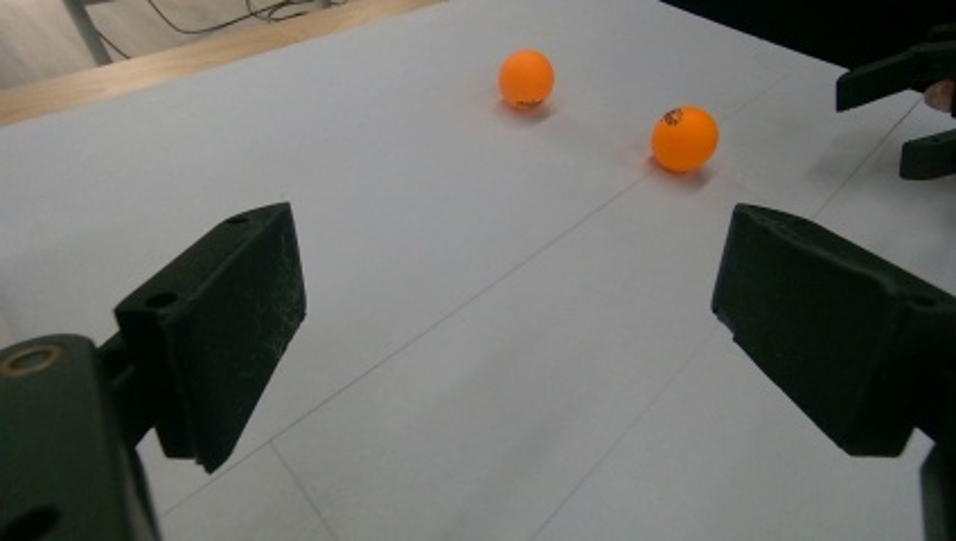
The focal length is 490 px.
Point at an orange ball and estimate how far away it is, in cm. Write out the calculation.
Position in the image: (686, 138)
Opposite edges: (685, 107), (685, 170)
Size in pixels = 170 - 107 = 63 px
True size ≈ 3.8 cm
Distance = focal length · true size / size in pixels = 490 · 3.8 / 63 = 29.6 cm
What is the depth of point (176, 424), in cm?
6.8
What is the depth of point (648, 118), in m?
0.369
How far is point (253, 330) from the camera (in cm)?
7.9
